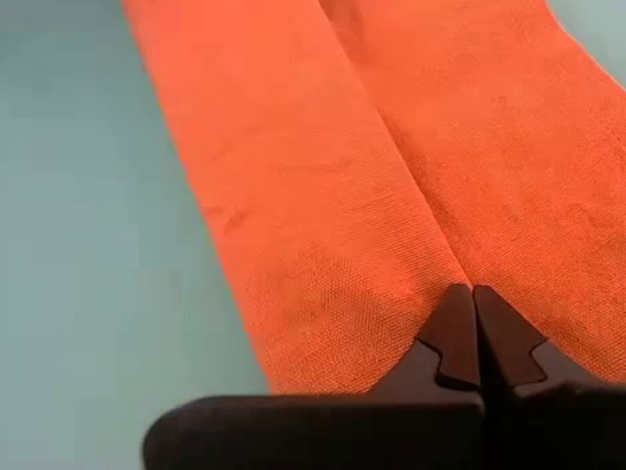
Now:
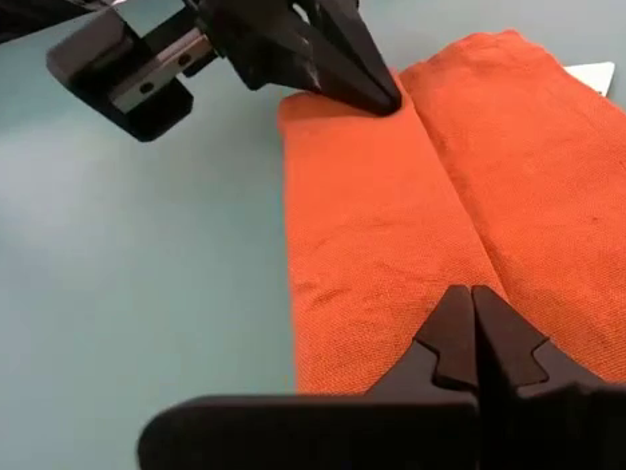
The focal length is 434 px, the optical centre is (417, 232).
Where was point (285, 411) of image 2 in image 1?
on the gripper
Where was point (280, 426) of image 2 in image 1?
on the gripper
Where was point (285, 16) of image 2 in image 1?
out of view
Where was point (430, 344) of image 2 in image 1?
on the gripper
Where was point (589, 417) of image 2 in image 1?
on the gripper
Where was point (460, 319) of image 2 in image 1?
on the gripper
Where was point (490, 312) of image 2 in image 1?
on the gripper
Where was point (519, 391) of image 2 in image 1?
on the gripper
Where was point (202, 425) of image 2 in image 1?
on the gripper
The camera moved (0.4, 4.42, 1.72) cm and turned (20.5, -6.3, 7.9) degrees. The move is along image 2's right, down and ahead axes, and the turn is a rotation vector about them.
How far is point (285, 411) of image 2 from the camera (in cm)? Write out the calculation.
Same point in image 1: it moves with the camera, so can't triangulate
Depth ≈ 3.4 cm
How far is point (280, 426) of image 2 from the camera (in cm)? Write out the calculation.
Same point in image 1: it moves with the camera, so can't triangulate
Depth ≈ 3.4 cm
